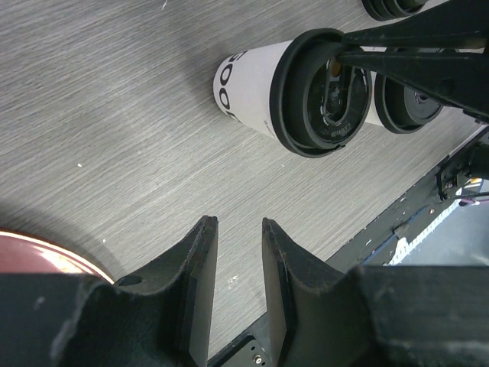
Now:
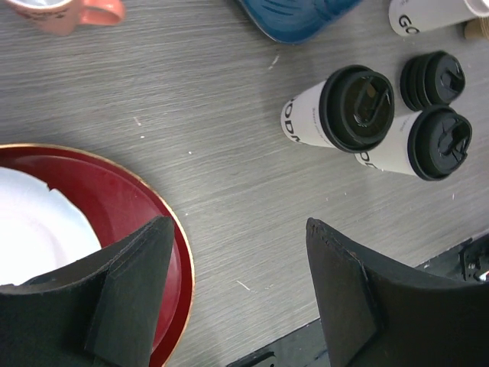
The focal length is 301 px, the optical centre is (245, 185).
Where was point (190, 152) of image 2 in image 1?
[80, 164]
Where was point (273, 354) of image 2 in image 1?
[252, 337]
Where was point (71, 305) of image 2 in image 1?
on the gripper
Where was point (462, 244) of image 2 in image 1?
[439, 164]
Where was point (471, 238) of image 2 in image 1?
[448, 156]
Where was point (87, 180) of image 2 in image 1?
out of view
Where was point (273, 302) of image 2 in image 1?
[241, 291]
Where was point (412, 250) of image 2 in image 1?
[387, 188]
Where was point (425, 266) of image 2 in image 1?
[402, 199]
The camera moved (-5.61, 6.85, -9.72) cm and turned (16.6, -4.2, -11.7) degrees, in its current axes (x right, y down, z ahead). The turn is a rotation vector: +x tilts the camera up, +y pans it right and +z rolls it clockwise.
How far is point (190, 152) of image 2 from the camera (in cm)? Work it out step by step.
Match in image 1: (80, 164)
Lens distortion: small
With the camera's turn undone = (80, 164) rotated by (-16.6, 4.2, 11.7) degrees = (105, 221)
Shift in x = 105 - 190 = -85 px
Pixels from centre = 105 - 245 = -140 px
Depth = (focal length · move right - pixels from centre · move ahead) / shift = (301 · (-5.61) - (-140) · (-9.72)) / (-85) = (-1688.61 - 1360.8) / (-85) = -3049.41 / (-85) = 35.9 cm
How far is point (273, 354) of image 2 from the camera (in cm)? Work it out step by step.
Match in image 1: (252, 337)
Lens distortion: small
With the camera's turn undone = (252, 337) rotated by (-16.6, 4.2, 11.7) degrees = (230, 469)
Shift in y = 469 - 354 = 115 px
Pixels from centre = 469 - 185 = 284 px
Depth = (focal length · move down - pixels from centre · move ahead) / shift = (301 · 6.85 - 284 · (-9.72)) / 115 = (2061.85 - (-2760.48)) / 115 = 4822.33 / 115 = 41.9 cm
